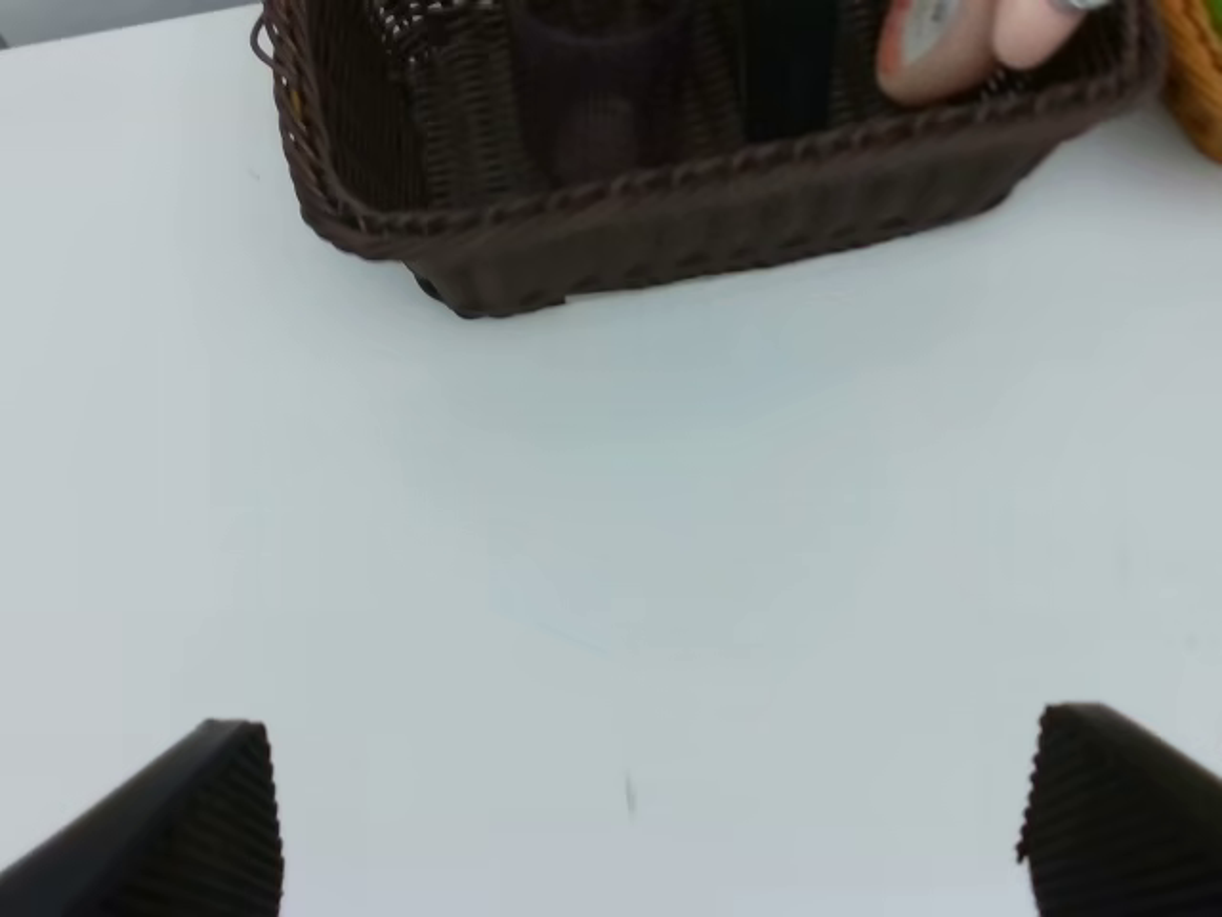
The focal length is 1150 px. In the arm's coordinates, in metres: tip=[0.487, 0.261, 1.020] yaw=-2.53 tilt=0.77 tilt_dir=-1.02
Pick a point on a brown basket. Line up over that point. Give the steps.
Brown basket: pixel (413, 170)
Spot straight below the gripper: (587, 856)
Offset right in the image ~ -0.071 m
Offset up in the image ~ 0.268 m
Image right, in the arm's axes = (cos(yaw), sin(yaw)) = (cos(-2.53), sin(-2.53)) = (-0.819, -0.574)
Image up, in the arm's axes = (-sin(yaw), cos(yaw)) = (0.574, -0.819)
Move = offset right * image right + offset up * image up = -0.071 * (-0.819, -0.574) + 0.268 * (0.574, -0.819) = (0.212, -0.179) m
New position = tip + move = (0.487, 0.261) + (0.212, -0.179) = (0.699, 0.082) m
Distance to move = sqrt(0.212**2 + (-0.179)**2) = 0.277 m
Lined up already (within 0.02 m)? 0.277 >= 0.02, so no
